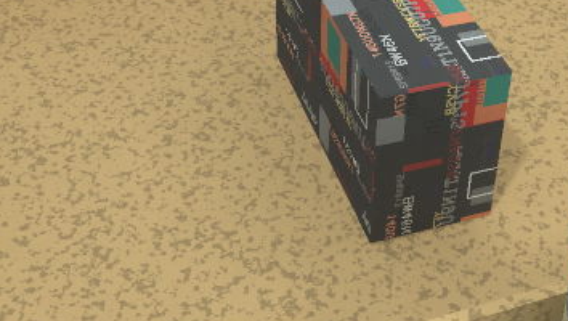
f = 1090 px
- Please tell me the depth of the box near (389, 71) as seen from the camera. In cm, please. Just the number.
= 48.5
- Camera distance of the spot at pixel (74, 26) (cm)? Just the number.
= 68.2
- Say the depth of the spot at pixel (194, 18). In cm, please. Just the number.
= 68.3
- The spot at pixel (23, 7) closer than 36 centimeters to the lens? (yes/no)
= no
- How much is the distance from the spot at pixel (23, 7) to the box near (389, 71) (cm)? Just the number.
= 30.4
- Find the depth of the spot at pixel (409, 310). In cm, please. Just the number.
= 50.3
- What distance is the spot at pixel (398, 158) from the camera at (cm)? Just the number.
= 49.9
